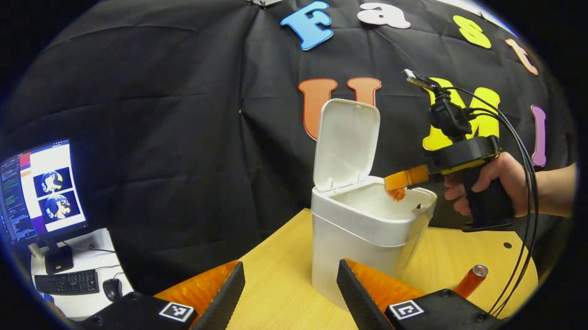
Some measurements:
point (327, 189) camera range = 37.8 centimeters.
point (264, 169) z distance from camera = 87.3 centimeters.
measured depth of point (401, 288) = 8.2 centimeters.
lens-to-point (171, 63) distance = 55.6 centimeters.
